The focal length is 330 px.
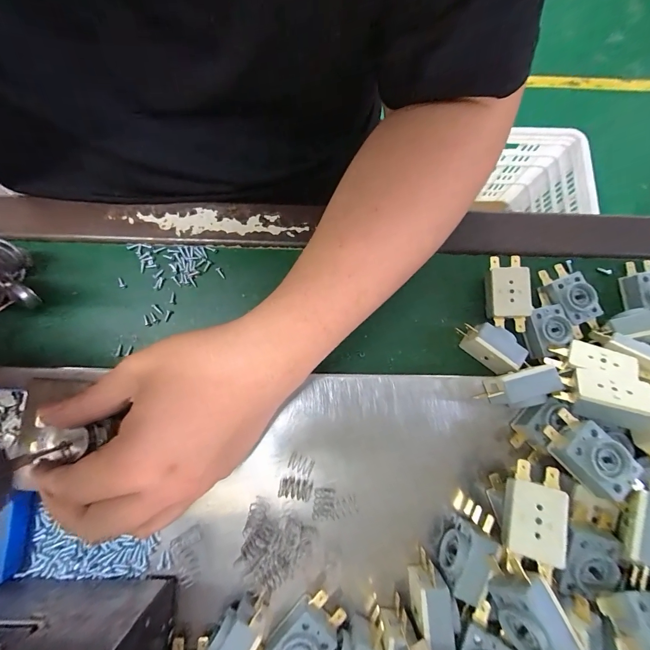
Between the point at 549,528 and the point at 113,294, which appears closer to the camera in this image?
the point at 549,528

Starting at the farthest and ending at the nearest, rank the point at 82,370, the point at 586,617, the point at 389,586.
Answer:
1. the point at 82,370
2. the point at 389,586
3. the point at 586,617

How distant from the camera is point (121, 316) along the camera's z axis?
10.13 inches

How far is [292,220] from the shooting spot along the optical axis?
0.273 m

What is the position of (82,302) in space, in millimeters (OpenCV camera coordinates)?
(-188, -17, 259)

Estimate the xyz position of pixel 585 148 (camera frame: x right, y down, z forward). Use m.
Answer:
(0.652, -0.442, 0.834)

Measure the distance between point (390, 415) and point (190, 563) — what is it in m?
0.158

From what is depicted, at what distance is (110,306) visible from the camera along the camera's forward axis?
10.18 inches

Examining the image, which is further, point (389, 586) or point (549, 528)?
point (389, 586)

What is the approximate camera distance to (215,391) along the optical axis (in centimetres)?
16.5

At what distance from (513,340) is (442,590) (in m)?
0.164

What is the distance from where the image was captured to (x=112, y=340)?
0.834 feet

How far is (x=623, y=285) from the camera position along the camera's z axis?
0.891 ft

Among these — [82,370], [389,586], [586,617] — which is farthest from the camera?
[82,370]

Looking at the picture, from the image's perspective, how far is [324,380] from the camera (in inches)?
9.13

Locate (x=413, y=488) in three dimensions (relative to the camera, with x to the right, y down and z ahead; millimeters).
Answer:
(61, 113, 229)

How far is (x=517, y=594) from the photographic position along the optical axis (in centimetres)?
17.1

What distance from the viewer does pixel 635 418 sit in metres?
0.195

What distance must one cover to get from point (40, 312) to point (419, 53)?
12.46 inches

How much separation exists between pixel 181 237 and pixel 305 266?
0.442 feet

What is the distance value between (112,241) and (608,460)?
14.61 inches

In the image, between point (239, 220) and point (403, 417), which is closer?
point (403, 417)

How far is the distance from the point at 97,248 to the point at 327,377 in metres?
0.214
